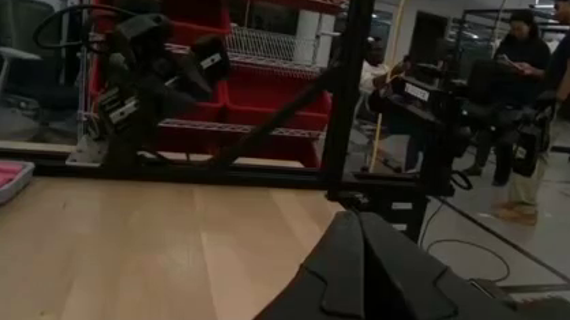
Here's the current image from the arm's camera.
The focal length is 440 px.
Looking at this photo, is the spot at (334, 142) or the spot at (310, 263) farther from where the picture was taken?
=> spot at (334, 142)
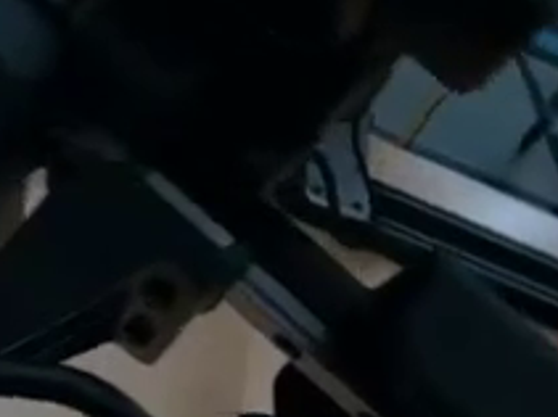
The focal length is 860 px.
Looking at this photo, is the spot at (384, 201) or the spot at (487, 318) farther from where the picture was taken?
=> spot at (384, 201)
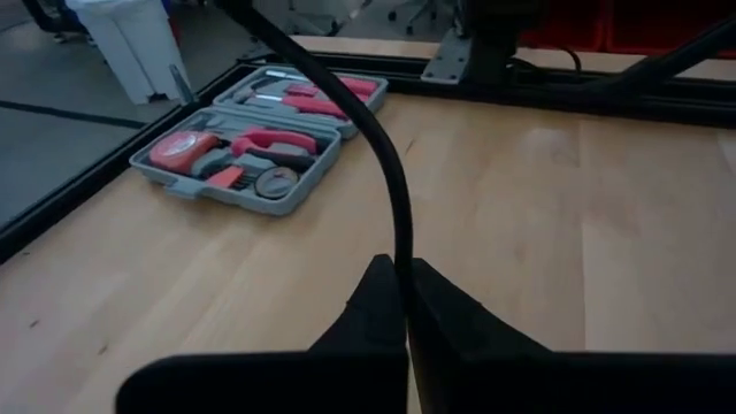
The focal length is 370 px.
Looking at this photo, is the spot at (236, 35) or the spot at (630, 347) farther from where the picture was taken?
=> spot at (236, 35)
